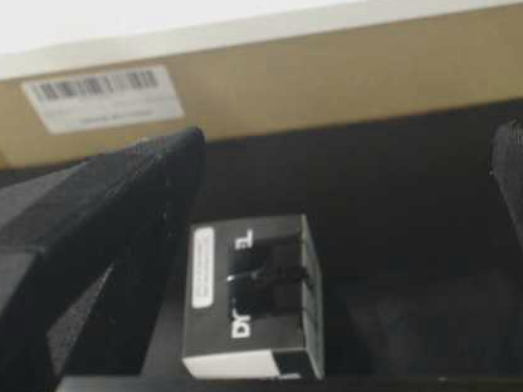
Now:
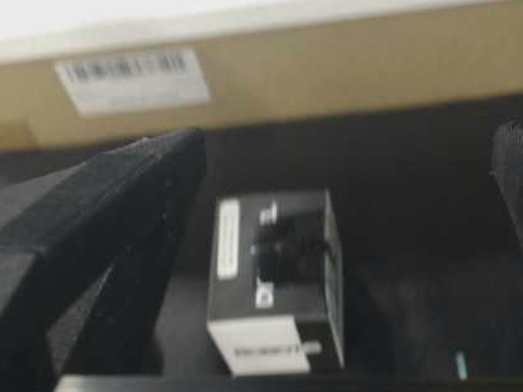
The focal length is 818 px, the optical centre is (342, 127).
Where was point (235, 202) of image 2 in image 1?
[209, 230]
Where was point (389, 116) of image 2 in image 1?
[367, 128]
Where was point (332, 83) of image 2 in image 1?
[308, 96]
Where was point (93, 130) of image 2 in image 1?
[64, 149]
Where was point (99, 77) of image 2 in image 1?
[69, 96]
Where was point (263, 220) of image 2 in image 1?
[238, 246]
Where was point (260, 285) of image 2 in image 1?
[236, 317]
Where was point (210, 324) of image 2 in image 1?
[186, 357]
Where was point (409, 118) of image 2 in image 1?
[388, 130]
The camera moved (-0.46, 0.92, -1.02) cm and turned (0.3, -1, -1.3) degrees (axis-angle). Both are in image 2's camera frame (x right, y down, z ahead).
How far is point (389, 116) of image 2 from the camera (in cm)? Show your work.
Same point in image 1: (367, 128)
Lens distortion: small
Without the rotation = (367, 128) rotated by (-0.3, 1, 1.3) degrees = (381, 133)
Shift in y = 133 - 116 = 17 px
Pixels from centre = 133 - 127 = 6 px
Depth = (focal length · move down - pixels from centre · move ahead) / shift = (818 · 0.92 - 6 · (-1.02)) / 17 = (752.56 - (-6.12)) / 17 = 758.68 / 17 = 44.6 cm
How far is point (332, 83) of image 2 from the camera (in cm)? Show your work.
Same point in image 1: (308, 96)
Lens distortion: small
Without the rotation = (308, 96) rotated by (-0.3, 1, 1.3) degrees = (323, 100)
Shift in y = 100 - 83 = 17 px
Pixels from centre = 100 - 127 = -27 px
Depth = (focal length · move down - pixels from centre · move ahead) / shift = (818 · 0.92 - (-27) · (-1.02)) / 17 = (752.56 - 27.54) / 17 = 725.02 / 17 = 42.6 cm
